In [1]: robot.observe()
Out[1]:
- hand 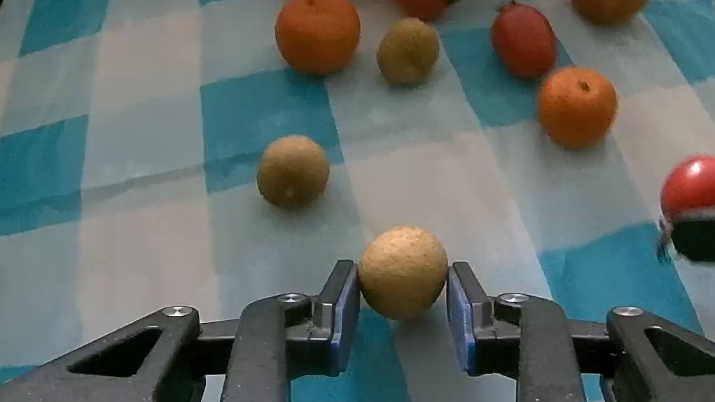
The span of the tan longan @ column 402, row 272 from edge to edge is 0.024m.
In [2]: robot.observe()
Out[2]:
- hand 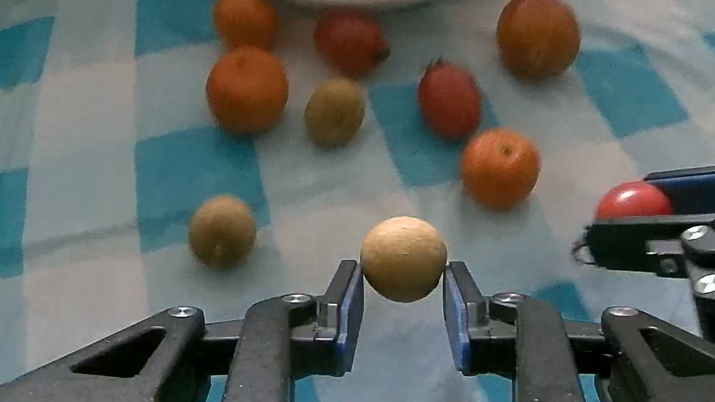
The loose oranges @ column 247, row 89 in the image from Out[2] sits 0.197m from the camera.
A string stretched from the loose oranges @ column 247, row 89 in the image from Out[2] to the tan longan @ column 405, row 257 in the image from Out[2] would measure 0.100m.
